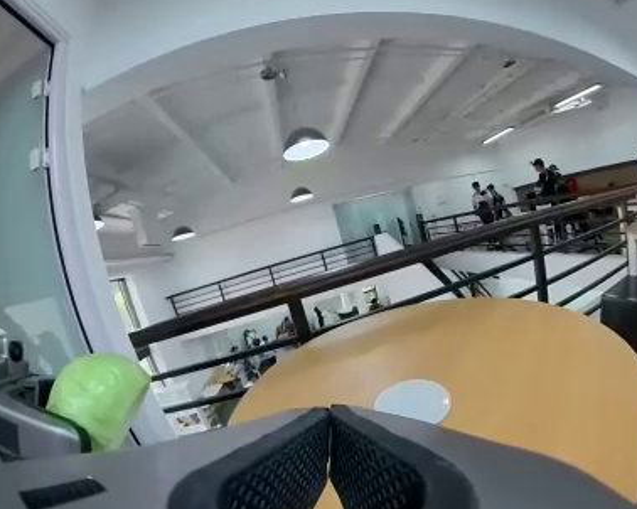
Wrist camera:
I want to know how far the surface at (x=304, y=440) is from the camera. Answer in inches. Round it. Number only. 3
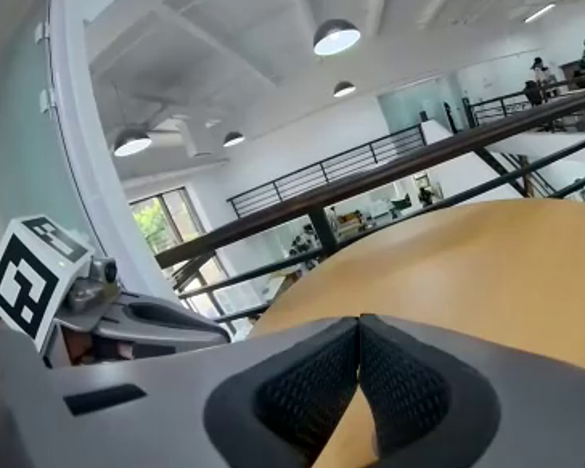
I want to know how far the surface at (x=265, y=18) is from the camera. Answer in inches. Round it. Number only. 128
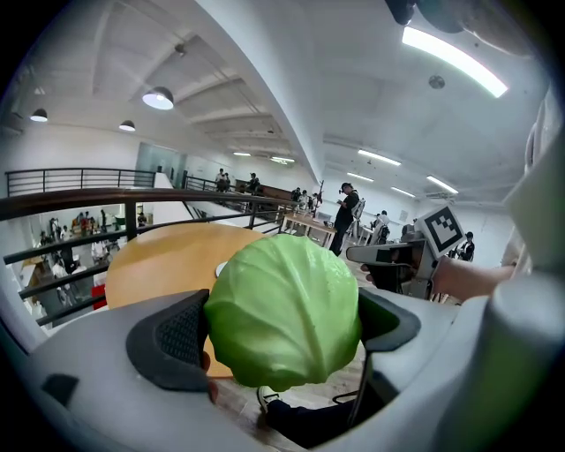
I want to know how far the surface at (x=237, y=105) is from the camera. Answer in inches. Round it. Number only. 134
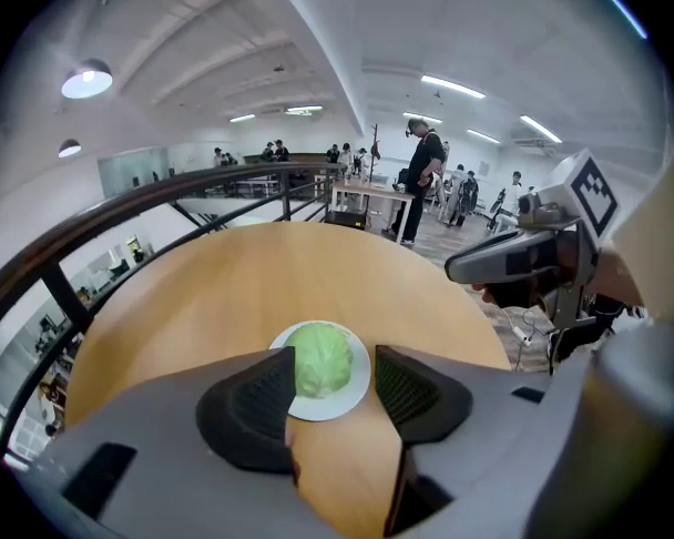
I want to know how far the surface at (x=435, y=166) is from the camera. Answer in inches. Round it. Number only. 63
